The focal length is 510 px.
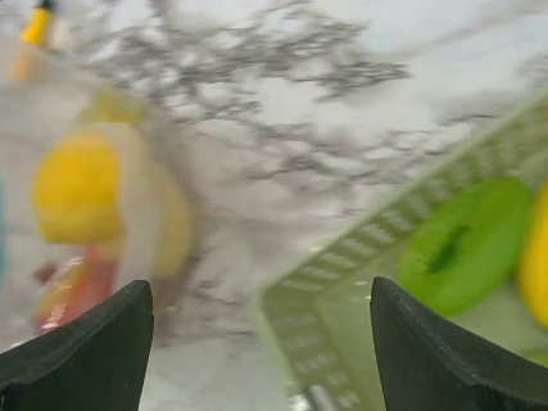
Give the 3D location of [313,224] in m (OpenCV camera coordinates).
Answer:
(0.030, 0.014, 0.383)

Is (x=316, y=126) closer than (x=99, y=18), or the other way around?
(x=316, y=126)

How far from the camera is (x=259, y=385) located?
379 mm

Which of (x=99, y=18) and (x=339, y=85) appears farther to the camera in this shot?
(x=99, y=18)

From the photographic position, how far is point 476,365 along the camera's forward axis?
0.267ft

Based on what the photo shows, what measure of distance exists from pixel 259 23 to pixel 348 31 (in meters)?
0.082

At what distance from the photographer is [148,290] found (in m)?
0.147

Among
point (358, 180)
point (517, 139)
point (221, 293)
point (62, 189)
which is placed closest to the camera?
point (517, 139)

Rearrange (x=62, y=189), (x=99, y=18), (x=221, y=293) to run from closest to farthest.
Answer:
(x=62, y=189) < (x=221, y=293) < (x=99, y=18)

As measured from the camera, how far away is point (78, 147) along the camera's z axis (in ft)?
1.022

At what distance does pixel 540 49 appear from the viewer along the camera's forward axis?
0.334 meters

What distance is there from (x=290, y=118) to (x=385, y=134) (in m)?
0.079

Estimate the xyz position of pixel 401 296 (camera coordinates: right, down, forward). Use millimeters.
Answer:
(32, 23, 125)

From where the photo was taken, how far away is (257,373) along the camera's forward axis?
1.253 ft

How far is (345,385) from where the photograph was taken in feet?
1.095

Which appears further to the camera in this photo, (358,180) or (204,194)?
(204,194)

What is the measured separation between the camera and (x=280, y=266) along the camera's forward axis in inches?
15.33

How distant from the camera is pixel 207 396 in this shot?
397 millimetres

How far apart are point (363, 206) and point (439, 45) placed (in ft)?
0.418

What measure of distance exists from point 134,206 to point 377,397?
0.664 ft

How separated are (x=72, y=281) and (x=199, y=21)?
26.6cm

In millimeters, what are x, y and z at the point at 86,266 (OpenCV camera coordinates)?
(-122, 40, 327)

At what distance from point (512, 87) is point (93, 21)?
16.17 inches
